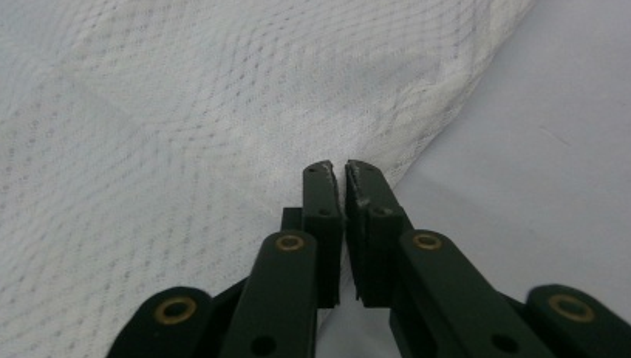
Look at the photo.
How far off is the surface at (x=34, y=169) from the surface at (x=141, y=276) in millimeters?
It comes to 85mm.
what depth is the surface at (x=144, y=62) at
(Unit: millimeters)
153mm, roughly.
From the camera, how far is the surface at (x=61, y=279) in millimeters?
About 110mm from the camera.
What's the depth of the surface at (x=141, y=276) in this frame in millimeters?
Approximately 102mm.
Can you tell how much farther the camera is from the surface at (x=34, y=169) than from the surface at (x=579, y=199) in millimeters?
It's 41mm deeper.
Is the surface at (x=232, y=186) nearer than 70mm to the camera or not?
no
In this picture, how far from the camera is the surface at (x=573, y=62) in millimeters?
Close to 119mm.
